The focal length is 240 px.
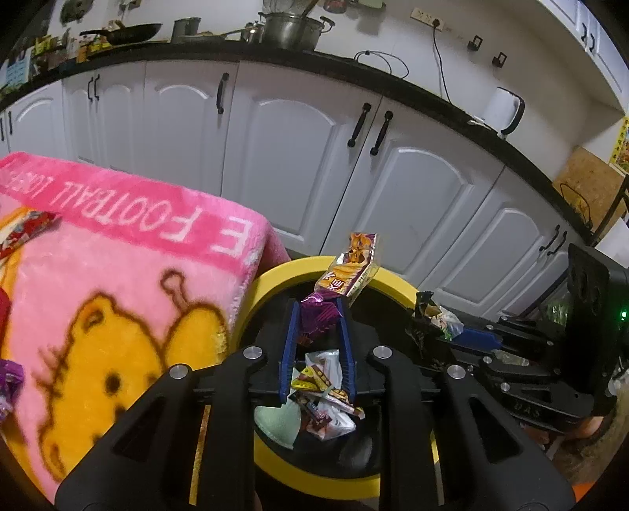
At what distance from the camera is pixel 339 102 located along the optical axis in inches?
20.34

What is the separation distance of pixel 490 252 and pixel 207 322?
860 mm

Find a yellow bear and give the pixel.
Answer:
(118,314)

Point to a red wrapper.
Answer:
(23,232)

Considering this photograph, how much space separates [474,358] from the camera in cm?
12.7

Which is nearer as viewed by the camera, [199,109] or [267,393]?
[267,393]

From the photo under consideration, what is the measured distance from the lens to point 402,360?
73 mm

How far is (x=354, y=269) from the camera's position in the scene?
0.14 metres

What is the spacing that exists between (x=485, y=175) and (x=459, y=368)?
2.219ft

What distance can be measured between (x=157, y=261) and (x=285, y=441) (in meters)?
0.30

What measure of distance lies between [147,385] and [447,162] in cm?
70.5

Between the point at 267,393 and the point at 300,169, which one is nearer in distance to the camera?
the point at 267,393

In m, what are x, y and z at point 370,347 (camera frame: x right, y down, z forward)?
(0.021, 0.036, 0.083)

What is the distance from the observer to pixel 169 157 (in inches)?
28.26

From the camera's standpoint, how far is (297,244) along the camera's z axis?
0.85 m

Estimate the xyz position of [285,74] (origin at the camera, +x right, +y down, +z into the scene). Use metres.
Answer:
(-0.073, -0.441, 0.491)

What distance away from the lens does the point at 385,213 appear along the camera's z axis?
27.23 inches

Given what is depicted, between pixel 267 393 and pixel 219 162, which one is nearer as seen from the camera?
pixel 267 393

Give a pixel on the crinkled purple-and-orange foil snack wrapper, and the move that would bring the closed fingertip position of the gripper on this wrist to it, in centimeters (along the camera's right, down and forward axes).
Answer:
(341, 291), offset (1.5, -1.3, -0.2)

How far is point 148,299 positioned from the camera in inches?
5.66
